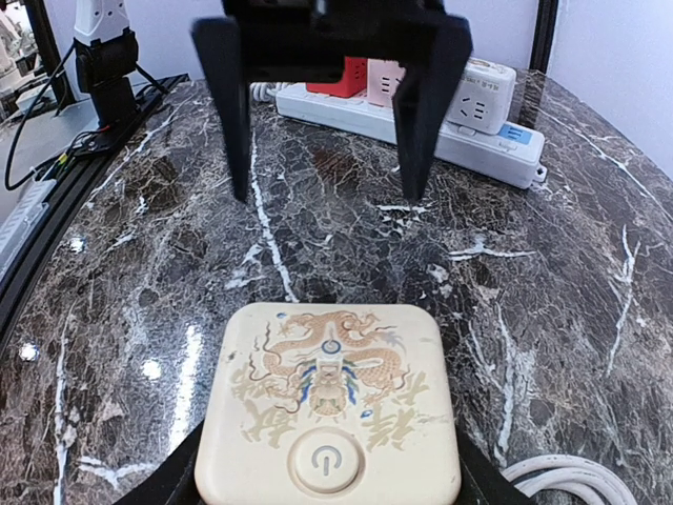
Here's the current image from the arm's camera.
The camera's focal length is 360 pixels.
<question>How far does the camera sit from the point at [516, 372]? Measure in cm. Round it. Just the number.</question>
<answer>18</answer>
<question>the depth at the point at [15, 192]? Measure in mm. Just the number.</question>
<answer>361</answer>
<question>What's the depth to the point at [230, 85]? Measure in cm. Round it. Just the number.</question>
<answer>13</answer>
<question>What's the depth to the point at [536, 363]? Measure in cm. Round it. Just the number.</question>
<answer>18</answer>
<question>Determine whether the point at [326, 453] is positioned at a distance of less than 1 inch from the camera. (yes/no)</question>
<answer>no</answer>
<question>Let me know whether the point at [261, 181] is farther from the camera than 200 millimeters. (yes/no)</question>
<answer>yes</answer>
